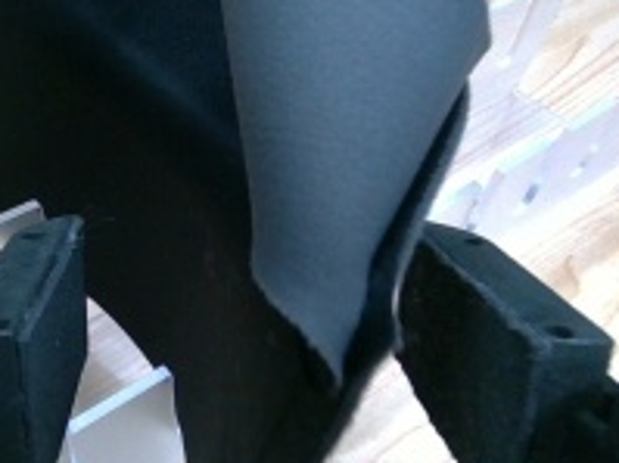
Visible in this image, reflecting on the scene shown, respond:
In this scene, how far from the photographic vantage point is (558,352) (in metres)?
0.077

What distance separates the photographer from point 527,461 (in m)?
0.081

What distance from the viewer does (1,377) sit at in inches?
2.69

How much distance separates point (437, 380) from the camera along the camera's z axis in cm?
9.8

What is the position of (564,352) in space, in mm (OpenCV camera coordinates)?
(26, 13, 77)

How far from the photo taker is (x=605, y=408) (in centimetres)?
8.0

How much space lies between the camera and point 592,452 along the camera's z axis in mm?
77

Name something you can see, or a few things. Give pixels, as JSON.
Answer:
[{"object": "clear acrylic rack", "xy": [592, 125]}]

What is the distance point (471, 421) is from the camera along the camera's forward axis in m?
0.090

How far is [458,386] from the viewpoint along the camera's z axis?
0.092 m
